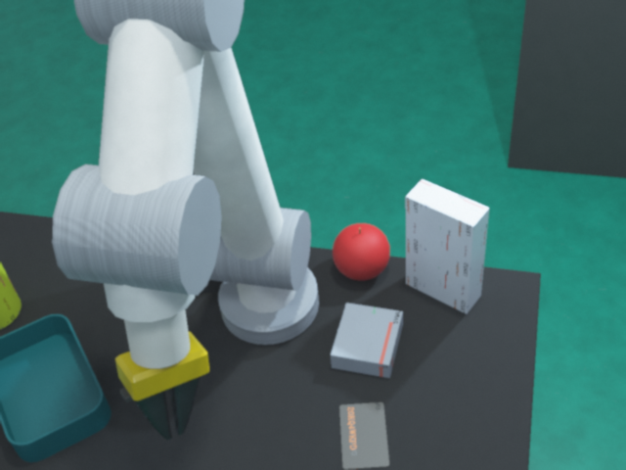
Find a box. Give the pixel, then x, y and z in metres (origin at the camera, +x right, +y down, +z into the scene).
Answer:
(367, 340), at (0.069, 0.133, 1.063)

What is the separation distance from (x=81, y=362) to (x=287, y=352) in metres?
0.272

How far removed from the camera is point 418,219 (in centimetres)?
105.2

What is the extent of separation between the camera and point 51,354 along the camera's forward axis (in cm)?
112.1

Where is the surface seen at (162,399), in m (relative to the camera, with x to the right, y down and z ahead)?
(-0.143, 0.157, 0.802)

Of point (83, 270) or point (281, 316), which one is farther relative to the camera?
point (281, 316)

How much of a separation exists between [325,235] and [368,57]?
0.786 m

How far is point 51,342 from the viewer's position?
1.136 meters

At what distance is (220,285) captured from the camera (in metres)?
1.171

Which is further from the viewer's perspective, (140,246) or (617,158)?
(617,158)

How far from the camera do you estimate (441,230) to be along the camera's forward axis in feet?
3.400

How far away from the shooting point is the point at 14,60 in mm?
2834

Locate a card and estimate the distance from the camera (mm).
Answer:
[364,436], 1001 mm

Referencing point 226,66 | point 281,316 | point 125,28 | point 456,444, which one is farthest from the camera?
point 281,316

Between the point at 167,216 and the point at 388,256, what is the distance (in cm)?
52.6

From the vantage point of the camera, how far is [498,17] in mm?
2771

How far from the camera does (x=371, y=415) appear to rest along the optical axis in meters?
1.019

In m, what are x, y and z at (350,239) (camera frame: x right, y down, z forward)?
(0.051, 0.006, 1.128)

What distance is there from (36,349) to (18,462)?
16.7 cm
